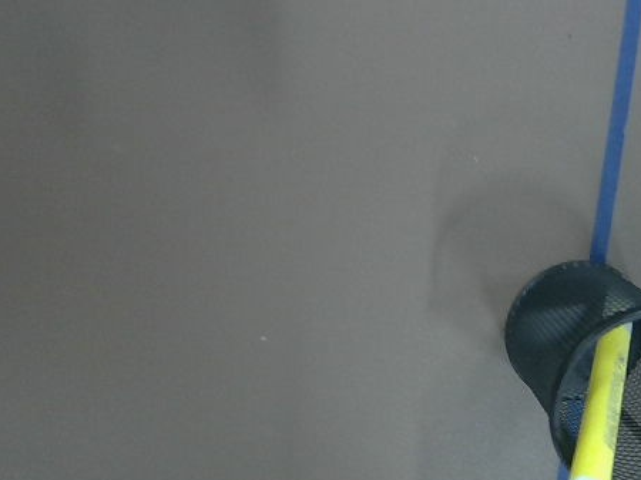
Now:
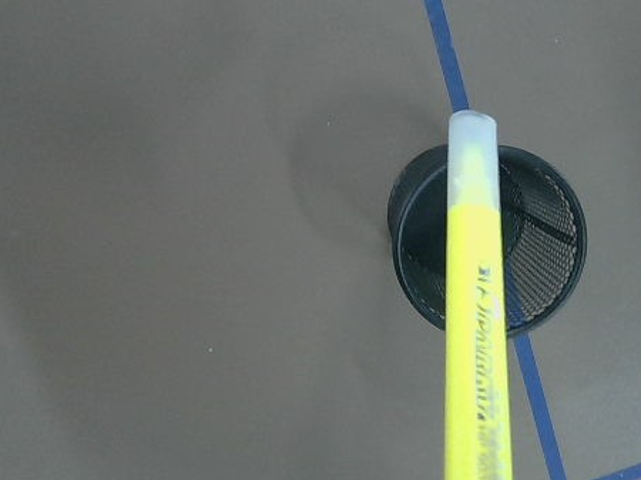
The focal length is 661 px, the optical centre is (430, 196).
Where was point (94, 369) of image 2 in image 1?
[134, 292]
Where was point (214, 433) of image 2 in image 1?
[231, 403]
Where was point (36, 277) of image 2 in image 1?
[113, 173]
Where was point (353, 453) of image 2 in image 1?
[364, 475]
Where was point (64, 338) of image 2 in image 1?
[116, 248]
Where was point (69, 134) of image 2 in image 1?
[208, 38]
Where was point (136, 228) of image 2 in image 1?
[237, 162]
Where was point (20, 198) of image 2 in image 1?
[130, 85]
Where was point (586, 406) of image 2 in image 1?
out of view
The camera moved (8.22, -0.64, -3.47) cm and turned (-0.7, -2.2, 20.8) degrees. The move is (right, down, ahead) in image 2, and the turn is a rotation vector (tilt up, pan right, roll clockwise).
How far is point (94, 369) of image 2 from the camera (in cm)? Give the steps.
Same point in image 1: (134, 292)
Lens distortion: small
With the camera's turn undone = (134, 292) rotated by (0.7, 2.2, -20.8) degrees = (215, 375)
Shift in x = 215 - 94 = 121 px
Pixels from centre = 215 - 430 = -215 px
Depth = (focal length * move right - pixels from centre * move ahead) / shift = (661 * 8.22 - (-215) * (-3.47)) / 121 = (5433.42 - 746.05) / 121 = 4687.37 / 121 = 38.7 cm
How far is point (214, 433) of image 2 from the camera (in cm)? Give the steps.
Same point in image 1: (231, 403)
Lens distortion: small
With the camera's turn undone = (231, 403) rotated by (0.7, 2.2, -20.8) degrees = (342, 444)
Shift in x = 342 - 214 = 128 px
Pixels from centre = 342 - 430 = -88 px
Depth = (focal length * move right - pixels from centre * move ahead) / shift = (661 * 8.22 - (-88) * (-3.47)) / 128 = (5433.42 - 305.36) / 128 = 5128.06 / 128 = 40.1 cm
